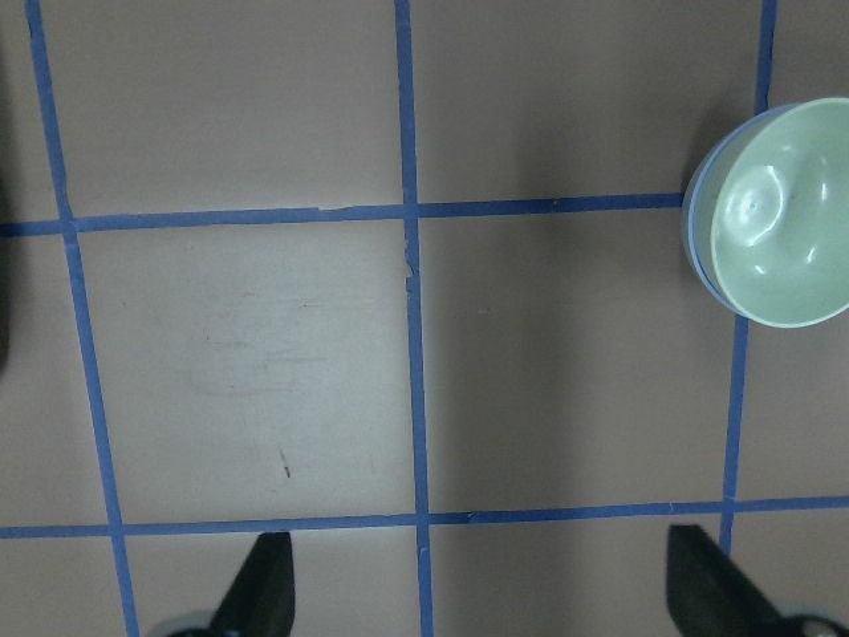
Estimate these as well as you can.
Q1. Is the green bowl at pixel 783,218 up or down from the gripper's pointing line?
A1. Go up.

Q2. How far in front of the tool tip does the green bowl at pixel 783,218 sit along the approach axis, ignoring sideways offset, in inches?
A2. 11.0 in along the approach axis.

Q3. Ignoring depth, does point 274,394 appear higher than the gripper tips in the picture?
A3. Yes.

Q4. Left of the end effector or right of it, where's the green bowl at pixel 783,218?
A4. The green bowl at pixel 783,218? right.

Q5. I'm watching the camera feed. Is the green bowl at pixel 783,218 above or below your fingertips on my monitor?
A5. The green bowl at pixel 783,218 appears above the fingertips in the photo.

